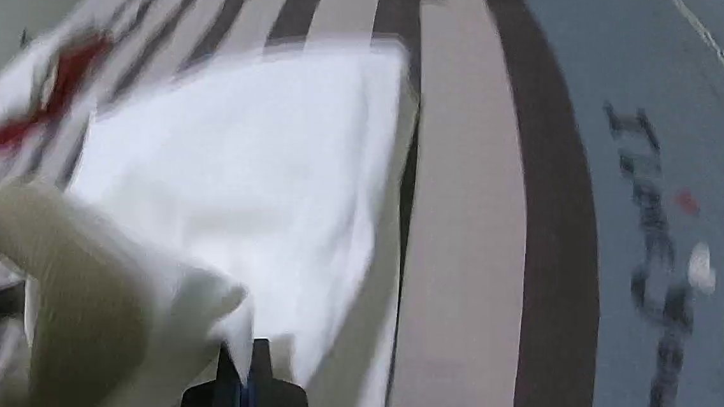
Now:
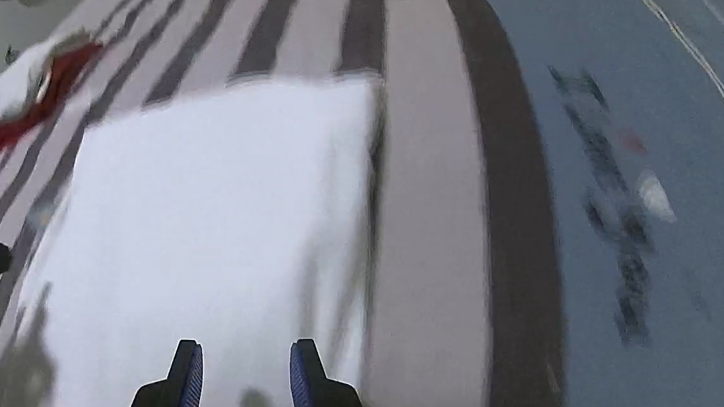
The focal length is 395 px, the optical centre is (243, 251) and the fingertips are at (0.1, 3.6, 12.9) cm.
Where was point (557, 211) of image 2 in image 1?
[601, 275]
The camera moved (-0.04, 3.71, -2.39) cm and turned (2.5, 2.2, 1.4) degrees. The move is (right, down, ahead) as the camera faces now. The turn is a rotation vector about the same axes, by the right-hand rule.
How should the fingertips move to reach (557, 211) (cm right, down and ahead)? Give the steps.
Same point in image 1: (601, 275)
Lens distortion: too large to triangulate
Depth by eye ≈ 15.9 cm
Right of the camera ≈ 16.6 cm
Down from the camera ≈ -2.2 cm
From the fingertips = (right, down, depth) - fingertips = (16.6, -2.2, 15.9) - (0.1, 3.6, 12.9) = (16.5, -5.8, 3.0) cm
Between the fingers? no
